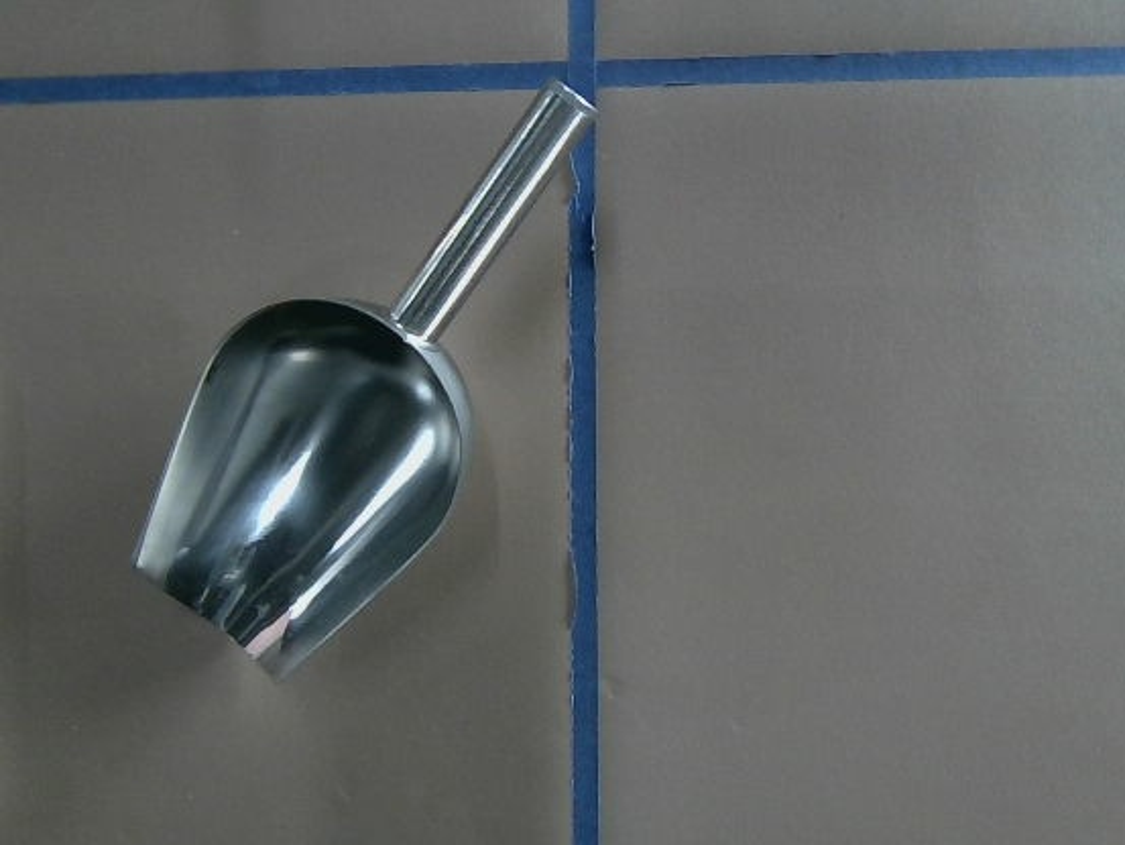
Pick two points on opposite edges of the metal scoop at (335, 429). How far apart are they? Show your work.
True size ~ 22.8 cm
Edges: (195, 611), (587, 103)
Apparent size = sqrt((587 - 195)**2 + (611 - 103)**2) = 642 px
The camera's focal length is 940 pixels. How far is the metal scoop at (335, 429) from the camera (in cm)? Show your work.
Depth = focal length * true size / apparent size = 940 * 22.8 / 642 = 33.4 cm
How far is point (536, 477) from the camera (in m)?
0.354
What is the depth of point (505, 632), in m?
0.356
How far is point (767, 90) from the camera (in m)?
0.346
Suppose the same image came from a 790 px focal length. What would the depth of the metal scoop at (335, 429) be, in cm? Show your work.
Depth = focal length * true size / apparent size = 790 * 22.8 / 642 = 28.1 cm
